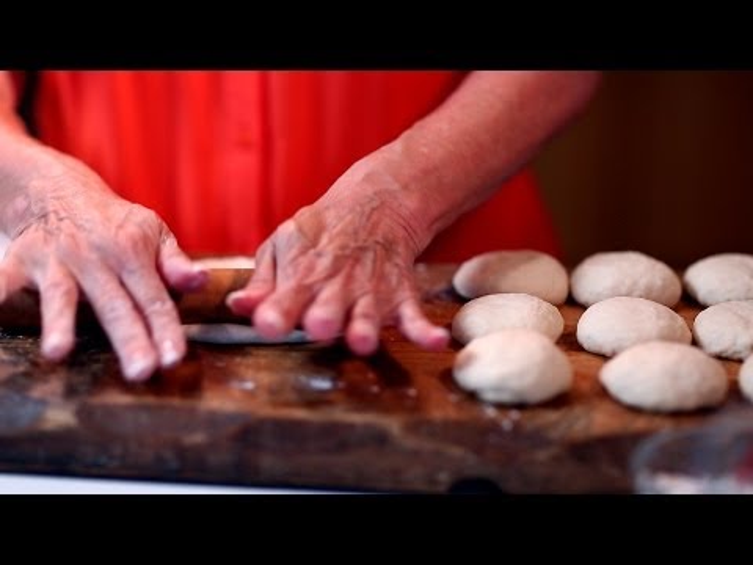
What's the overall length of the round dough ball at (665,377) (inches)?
I'd say 2.5 in.
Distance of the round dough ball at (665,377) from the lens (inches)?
It's 24.6 in away.
